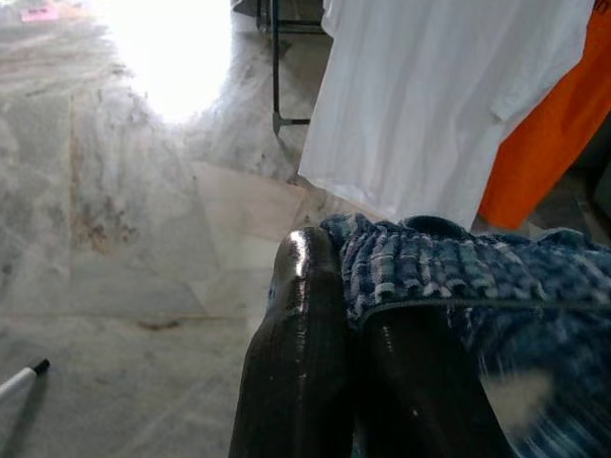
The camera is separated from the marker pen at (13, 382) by 71.4 centimetres.
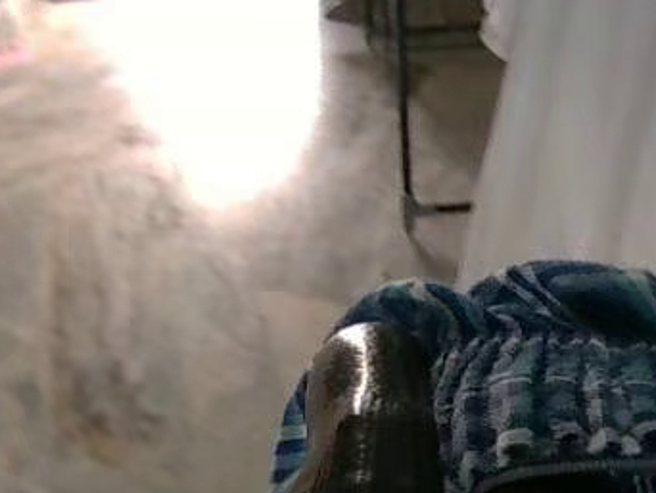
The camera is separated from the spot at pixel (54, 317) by 120.3 centimetres.
